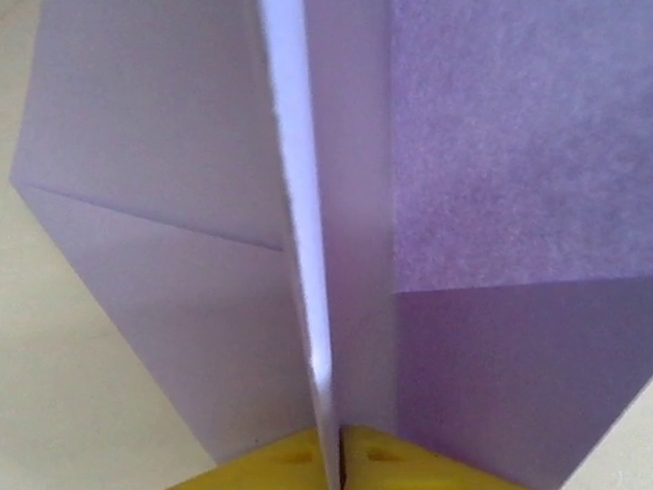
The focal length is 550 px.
what is distance of point (340, 361) to the camera 0.089 meters.
Using depth, how far is point (592, 86) from the lavender paper plane near (497, 196)? 0.021 meters.
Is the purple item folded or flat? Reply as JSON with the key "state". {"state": "folded"}
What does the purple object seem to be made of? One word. Paper
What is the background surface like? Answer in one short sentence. It is a plain, pale cream surface.
Tell me the distance from the viewpoint to point (137, 247). 0.088 meters.
How far is the lavender paper plane near (497, 196) from where the picture was taken? 0.080 meters.
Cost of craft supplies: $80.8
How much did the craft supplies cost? They cost $80.8
